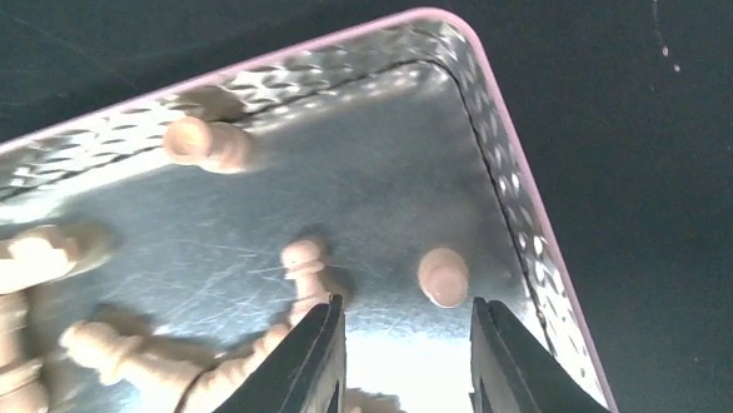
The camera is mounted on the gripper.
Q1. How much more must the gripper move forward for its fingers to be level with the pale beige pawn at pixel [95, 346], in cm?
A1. 3.4cm.

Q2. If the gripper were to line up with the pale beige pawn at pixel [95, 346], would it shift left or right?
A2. Left for the pale beige pawn at pixel [95, 346].

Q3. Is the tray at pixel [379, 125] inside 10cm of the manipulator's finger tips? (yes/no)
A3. Yes

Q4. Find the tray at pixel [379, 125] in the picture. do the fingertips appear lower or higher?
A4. In the picture, the fingertips appear lower than the tray at pixel [379, 125].

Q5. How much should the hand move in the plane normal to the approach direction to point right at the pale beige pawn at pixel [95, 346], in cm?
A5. Move the gripper 9.4cm left and 4.3cm down.

